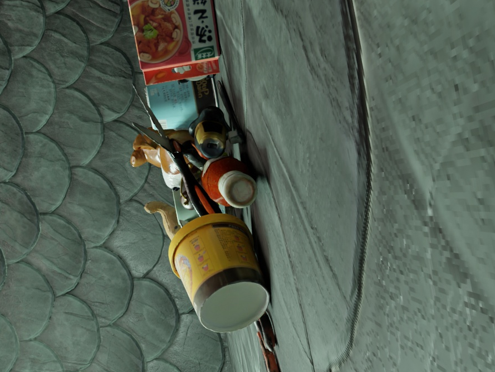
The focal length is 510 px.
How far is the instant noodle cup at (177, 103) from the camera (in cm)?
91.4
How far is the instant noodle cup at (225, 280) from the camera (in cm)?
66.6
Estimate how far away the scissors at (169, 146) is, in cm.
69.9
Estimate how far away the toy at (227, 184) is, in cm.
82.6
